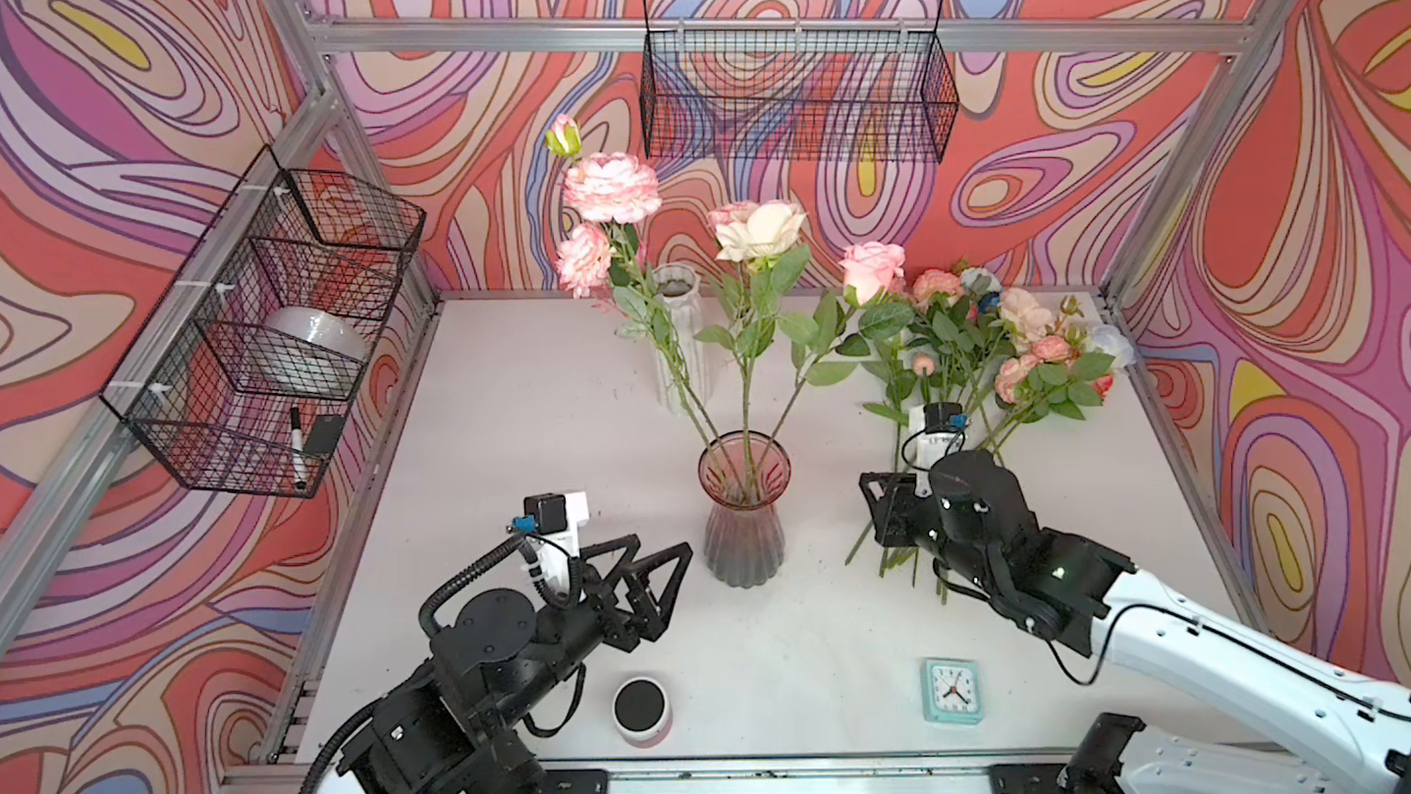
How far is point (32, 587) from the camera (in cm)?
53.5
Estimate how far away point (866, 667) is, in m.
0.840
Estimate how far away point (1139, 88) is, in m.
1.017
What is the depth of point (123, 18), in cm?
65.7
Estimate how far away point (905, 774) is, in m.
0.780
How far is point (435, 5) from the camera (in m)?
0.912
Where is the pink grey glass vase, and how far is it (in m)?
(743, 475), 0.808 m
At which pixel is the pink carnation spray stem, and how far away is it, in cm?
(604, 194), 57.9 cm
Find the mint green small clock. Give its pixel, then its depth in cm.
(952, 689), 80.6 cm
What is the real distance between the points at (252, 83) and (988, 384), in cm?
103.9
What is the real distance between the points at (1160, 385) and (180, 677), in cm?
135.1
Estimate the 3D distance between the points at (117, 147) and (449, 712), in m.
0.579
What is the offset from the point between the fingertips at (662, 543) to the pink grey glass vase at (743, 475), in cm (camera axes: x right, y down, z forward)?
7.9, -4.9, 11.3
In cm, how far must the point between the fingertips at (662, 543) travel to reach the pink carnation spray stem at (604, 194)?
33.3
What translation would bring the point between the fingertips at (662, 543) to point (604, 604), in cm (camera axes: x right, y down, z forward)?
-3.6, 2.4, -10.3
